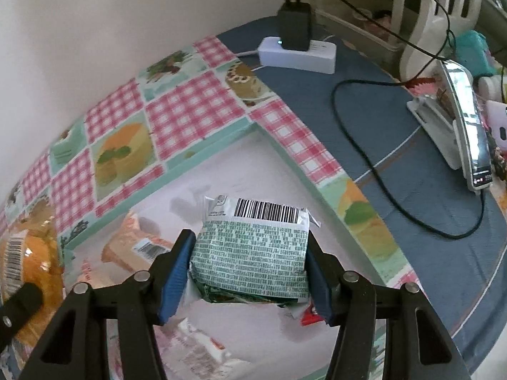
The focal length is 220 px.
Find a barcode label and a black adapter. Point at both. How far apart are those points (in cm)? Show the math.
Barcode label: pixel (246, 208), depth ≈ 10.9 cm
Black adapter: pixel (294, 15), depth ≈ 21.6 cm
Difference in the image plane ≈ 22.5 cm
Depth difference = 21.6 - 10.9 = 10.7 cm
Straight-line distance = √(difference in the image plane² + depth difference²) = √(22.5² + 10.7²) = 24.9 cm
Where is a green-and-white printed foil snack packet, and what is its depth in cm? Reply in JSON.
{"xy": [249, 255], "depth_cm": 9.5}
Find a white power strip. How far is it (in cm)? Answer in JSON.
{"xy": [318, 58], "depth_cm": 26.0}
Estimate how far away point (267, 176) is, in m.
0.218
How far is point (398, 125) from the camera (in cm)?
21.5
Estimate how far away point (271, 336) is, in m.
0.149
